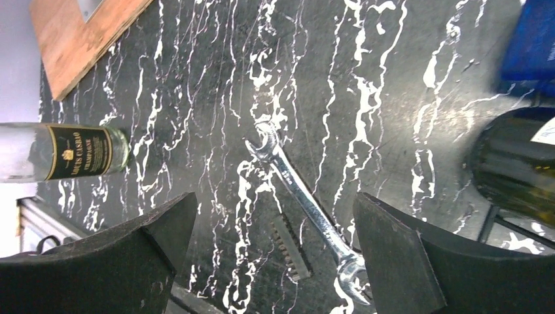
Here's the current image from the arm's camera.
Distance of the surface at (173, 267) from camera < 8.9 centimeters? No
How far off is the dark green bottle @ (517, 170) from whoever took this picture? I'd say 17.1 centimeters.
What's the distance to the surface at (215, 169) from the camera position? 38.2 centimeters or so.
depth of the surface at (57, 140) Somewhere near 38.0 centimeters.
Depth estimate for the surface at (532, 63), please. It's roughly 17.8 centimeters from the lens.
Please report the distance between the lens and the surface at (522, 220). Looks like 22.6 centimeters.
